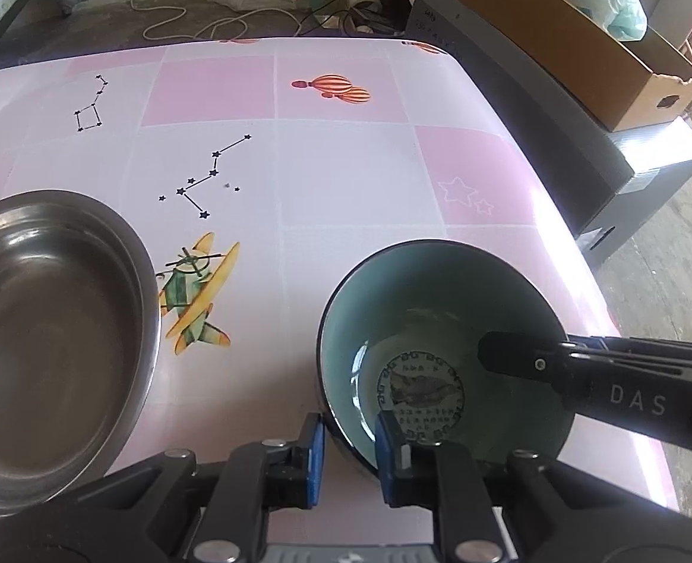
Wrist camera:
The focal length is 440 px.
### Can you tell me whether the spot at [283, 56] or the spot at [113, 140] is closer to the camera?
spot at [113, 140]

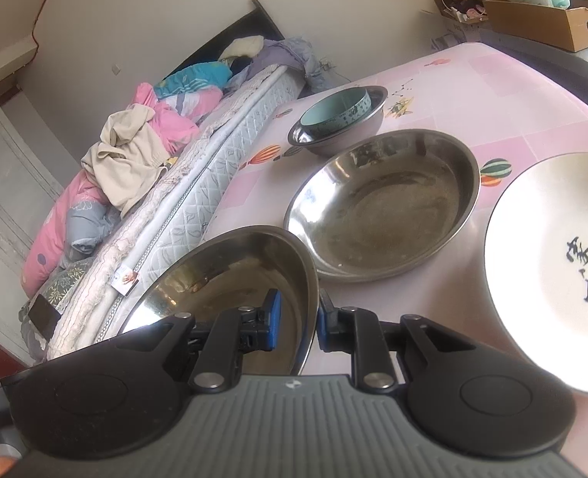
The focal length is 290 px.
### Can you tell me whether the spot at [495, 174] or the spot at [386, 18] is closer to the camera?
spot at [495, 174]

